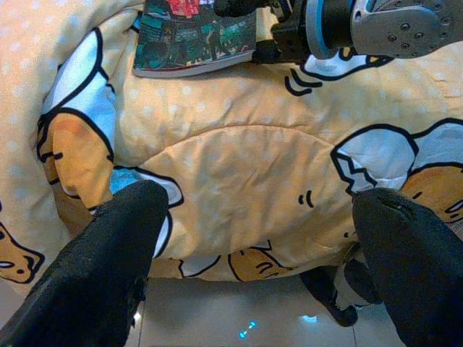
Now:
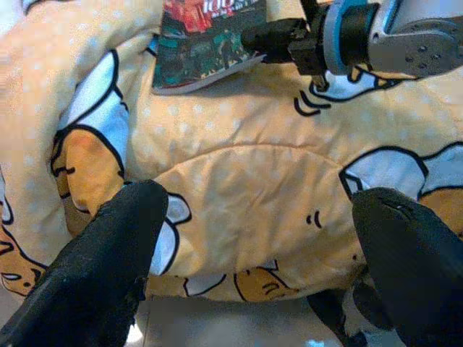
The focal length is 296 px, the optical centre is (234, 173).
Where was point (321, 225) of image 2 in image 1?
[313, 205]
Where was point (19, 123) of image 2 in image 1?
[1, 107]
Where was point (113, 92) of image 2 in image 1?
[98, 74]
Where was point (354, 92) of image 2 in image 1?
[345, 69]
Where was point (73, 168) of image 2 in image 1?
[60, 153]
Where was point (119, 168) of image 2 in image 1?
[108, 152]
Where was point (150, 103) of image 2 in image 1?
[137, 84]
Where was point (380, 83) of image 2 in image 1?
[371, 60]
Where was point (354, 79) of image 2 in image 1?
[345, 56]
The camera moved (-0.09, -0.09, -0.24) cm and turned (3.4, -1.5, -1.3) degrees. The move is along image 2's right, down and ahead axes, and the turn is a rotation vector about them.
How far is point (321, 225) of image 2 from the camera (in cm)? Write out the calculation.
Same point in image 1: (313, 205)
Lens distortion: small
Without the rotation = (313, 205) rotated by (-3.4, 1.5, 1.3) degrees = (321, 225)
Parallax in x = 321 - 321 = 0 px, too small to triangulate
Depth by eye ~ 36.9 cm
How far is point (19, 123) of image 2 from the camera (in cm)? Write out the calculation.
Same point in image 1: (1, 107)
Lens distortion: small
Without the rotation = (1, 107) rotated by (-3.4, 1.5, 1.3) degrees = (17, 121)
Parallax in x = 17 - 19 = -2 px, too small to triangulate
Depth by eye ~ 30.1 cm
